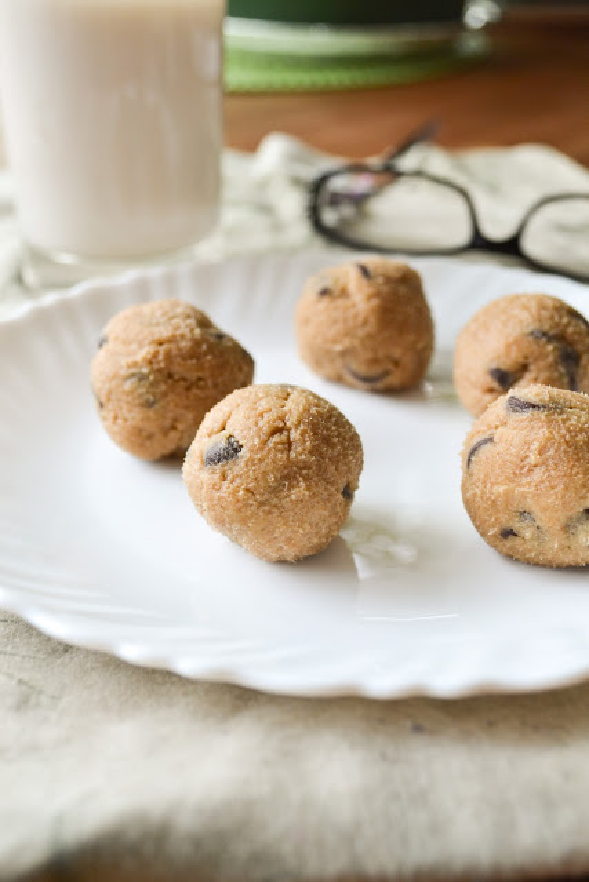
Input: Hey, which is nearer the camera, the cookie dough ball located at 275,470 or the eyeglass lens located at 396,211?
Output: The cookie dough ball
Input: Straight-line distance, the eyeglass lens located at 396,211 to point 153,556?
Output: 20.5 cm
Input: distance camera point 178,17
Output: 38.4 cm
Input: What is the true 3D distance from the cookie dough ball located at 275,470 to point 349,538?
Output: 2.5 cm
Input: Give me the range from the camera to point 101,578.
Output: 29.9 cm
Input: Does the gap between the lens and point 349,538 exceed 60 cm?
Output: No
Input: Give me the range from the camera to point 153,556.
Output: 30.6 cm
